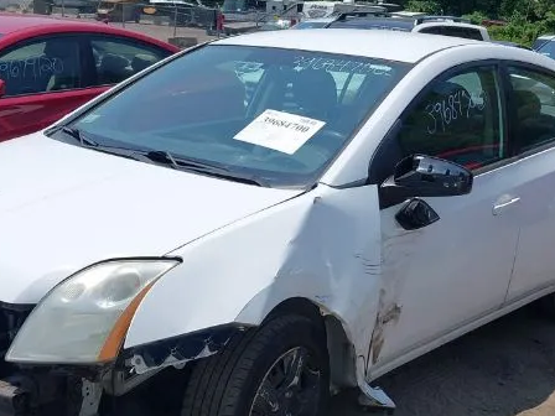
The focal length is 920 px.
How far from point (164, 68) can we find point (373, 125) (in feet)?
4.66

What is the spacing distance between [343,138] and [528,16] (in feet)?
134

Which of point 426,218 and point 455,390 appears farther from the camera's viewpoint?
point 455,390

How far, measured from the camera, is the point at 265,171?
12.4 feet

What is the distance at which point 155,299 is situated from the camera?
2.98 metres

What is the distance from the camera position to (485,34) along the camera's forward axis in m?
14.6

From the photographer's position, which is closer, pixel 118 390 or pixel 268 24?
pixel 118 390

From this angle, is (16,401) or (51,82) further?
(51,82)

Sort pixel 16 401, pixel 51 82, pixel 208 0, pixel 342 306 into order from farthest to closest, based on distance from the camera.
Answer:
pixel 208 0
pixel 51 82
pixel 342 306
pixel 16 401

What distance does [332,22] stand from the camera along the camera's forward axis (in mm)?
15746

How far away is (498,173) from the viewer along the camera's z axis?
451 centimetres

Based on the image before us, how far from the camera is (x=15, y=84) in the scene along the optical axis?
21.3 ft

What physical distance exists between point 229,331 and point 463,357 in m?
2.40

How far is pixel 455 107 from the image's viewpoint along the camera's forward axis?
437cm

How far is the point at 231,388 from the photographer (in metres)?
3.16

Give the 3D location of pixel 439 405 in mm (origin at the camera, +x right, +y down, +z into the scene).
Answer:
(792, 968, 4478)

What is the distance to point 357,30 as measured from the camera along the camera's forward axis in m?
5.10

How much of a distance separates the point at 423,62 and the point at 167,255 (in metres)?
1.75

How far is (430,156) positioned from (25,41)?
3635 mm

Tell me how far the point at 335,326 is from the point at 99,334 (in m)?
1.08

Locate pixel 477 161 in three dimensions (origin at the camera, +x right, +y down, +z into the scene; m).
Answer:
(0.96, -0.22, 4.45)

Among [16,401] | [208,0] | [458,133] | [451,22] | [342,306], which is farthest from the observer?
[208,0]

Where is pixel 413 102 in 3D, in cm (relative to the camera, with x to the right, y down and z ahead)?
(59, -46, 406)
